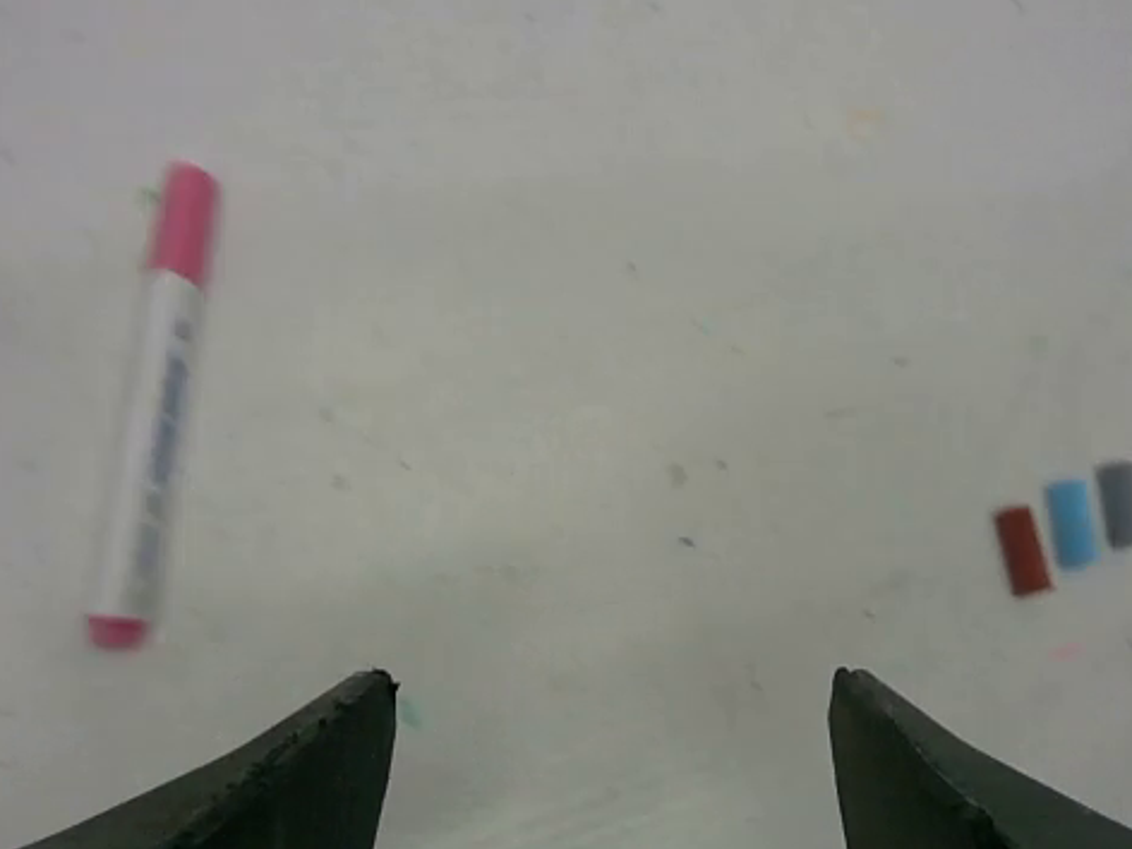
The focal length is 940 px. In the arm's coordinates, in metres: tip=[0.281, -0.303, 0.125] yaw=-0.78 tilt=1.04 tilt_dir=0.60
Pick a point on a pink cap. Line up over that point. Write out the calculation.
Pink cap: at (188, 217)
Going straight down, the gripper lands at: (511, 693)
Error right in the image ≈ -0.088 m
Error up in the image ≈ 0.119 m
Image right, in the arm's axes = (cos(yaw), sin(yaw)) = (cos(-0.78), sin(-0.78)) = (0.711, -0.703)
Image up, in the arm's axes = (-sin(yaw), cos(yaw)) = (0.703, 0.711)
Move = error right × image right + error up × image up = -0.088 × (0.711, -0.703) + 0.119 × (0.703, 0.711) = (0.021, 0.146) m
Goal = tip + move = (0.281, -0.303) + (0.021, 0.146) = (0.302, -0.157) m
Distance to move = √(0.021² + 0.146²) = 0.148 m
Lined up before moving (within 0.02 m)? 0.148 ≥ 0.02, so no
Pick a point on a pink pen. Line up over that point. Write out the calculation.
Pink pen: at (128, 576)
Going straight down, the gripper lands at: (511, 693)
Error right in the image ≈ -0.095 m
Error up in the image ≈ 0.027 m
Image right, in the arm's axes = (cos(yaw), sin(yaw)) = (cos(-0.78), sin(-0.78)) = (0.711, -0.703)
Image up, in the arm's axes = (-sin(yaw), cos(yaw)) = (0.703, 0.711)
Move = error right × image right + error up × image up = -0.095 × (0.711, -0.703) + 0.027 × (0.703, 0.711) = (-0.049, 0.086) m
Goal = tip + move = (0.281, -0.303) + (-0.049, 0.086) = (0.232, -0.217) m
Distance to move = √((-0.049)² + 0.086²) = 0.099 m
Lined up before moving (within 0.02 m)? 0.099 ≥ 0.02, so no
